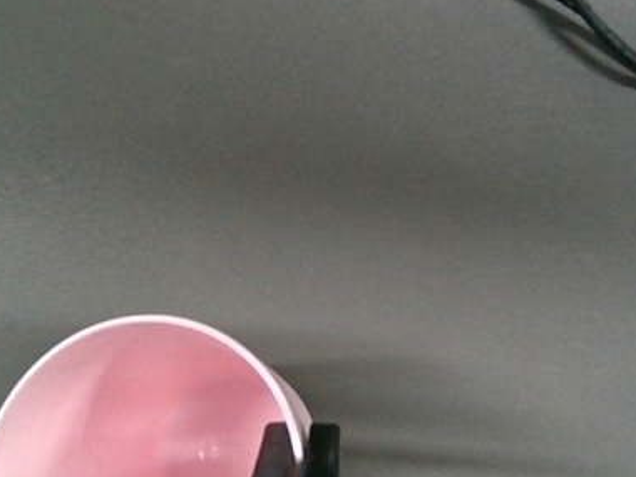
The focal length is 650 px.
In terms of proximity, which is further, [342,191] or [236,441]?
[342,191]

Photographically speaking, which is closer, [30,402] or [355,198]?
[30,402]

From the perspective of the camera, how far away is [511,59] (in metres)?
0.241

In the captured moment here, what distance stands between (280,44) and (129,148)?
68 mm

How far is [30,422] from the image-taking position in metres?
0.163

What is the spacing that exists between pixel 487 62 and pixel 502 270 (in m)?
0.078

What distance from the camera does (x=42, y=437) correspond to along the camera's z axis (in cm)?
16.7

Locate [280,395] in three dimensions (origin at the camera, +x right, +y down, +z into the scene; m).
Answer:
(-0.008, 0.036, 0.147)

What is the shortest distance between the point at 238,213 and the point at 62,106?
0.251 feet

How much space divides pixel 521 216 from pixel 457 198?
2.4cm

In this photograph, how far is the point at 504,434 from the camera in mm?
231

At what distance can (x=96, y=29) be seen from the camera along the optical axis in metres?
0.243

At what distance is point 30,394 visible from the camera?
0.523 feet

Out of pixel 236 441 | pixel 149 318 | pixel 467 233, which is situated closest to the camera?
pixel 149 318

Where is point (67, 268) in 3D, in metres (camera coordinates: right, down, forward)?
(-0.091, 0.011, 0.236)

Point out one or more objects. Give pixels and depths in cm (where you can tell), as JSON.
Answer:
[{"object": "black cable", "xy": [576, 2]}, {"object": "cup", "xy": [111, 427], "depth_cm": 18.8}]

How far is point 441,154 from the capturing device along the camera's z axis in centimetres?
23.8

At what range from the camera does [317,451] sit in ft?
0.478
